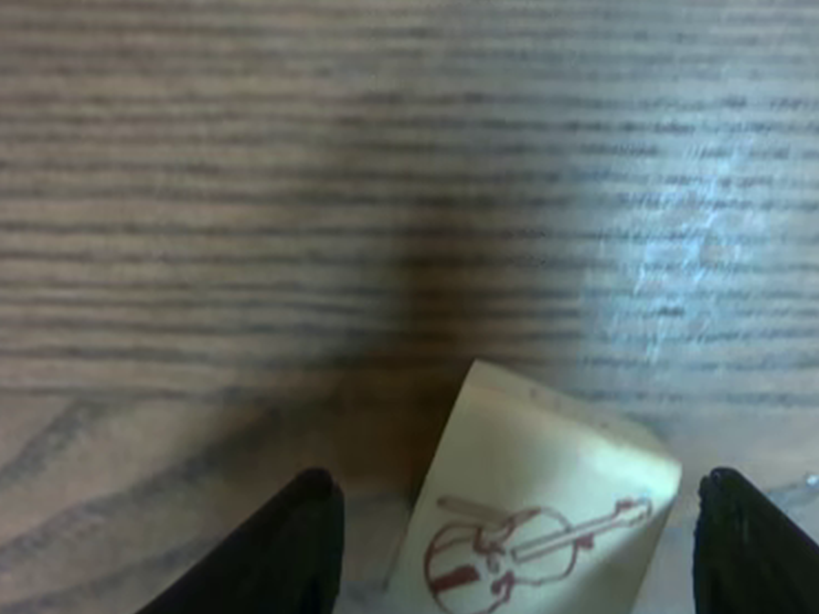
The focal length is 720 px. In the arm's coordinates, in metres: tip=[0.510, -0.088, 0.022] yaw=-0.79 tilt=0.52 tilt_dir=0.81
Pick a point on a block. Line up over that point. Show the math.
Block: pixel (546, 498)
Where the gripper would land: (501, 509)
Offset right in the image: about 0.006 m
Offset up in the image: about 0.004 m
Image right, in the arm's axes = (cos(yaw), sin(yaw)) = (cos(-0.79), sin(-0.79)) = (0.704, -0.710)
Image up, in the arm's axes = (-sin(yaw), cos(yaw)) = (0.710, 0.704)
Move = offset right * image right + offset up * image up = 0.006 * (0.704, -0.710) + 0.004 * (0.710, 0.704) = (0.007, -0.001) m
Target = tip + move = (0.510, -0.088) + (0.007, -0.001) = (0.517, -0.089) m
Distance to move = sqrt(0.007^2 + (-0.001)^2) = 0.007 m
Lined up to begin with (within 0.02 m)? 0.007 < 0.02, so yes
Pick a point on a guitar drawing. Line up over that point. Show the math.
Guitar drawing: pixel (497, 551)
Where the gripper would land: (501, 509)
Offset right in the image: about 0.000 m
Offset up in the image: about -0.003 m
Image right, in the arm's axes = (cos(yaw), sin(yaw)) = (cos(-0.79), sin(-0.79)) = (0.704, -0.710)
Image up, in the arm's axes = (-sin(yaw), cos(yaw)) = (0.710, 0.704)
Move = offset right * image right + offset up * image up = 0.000 * (0.704, -0.710) + (-0.003) * (0.710, 0.704) = (-0.002, -0.002) m
Target = tip + move = (0.510, -0.088) + (-0.002, -0.002) = (0.508, -0.090) m
Distance to move = sqrt((-0.002)^2 + (-0.002)^2) = 0.003 m
Lined up to begin with (within 0.02 m)? 0.003 < 0.02, so yes
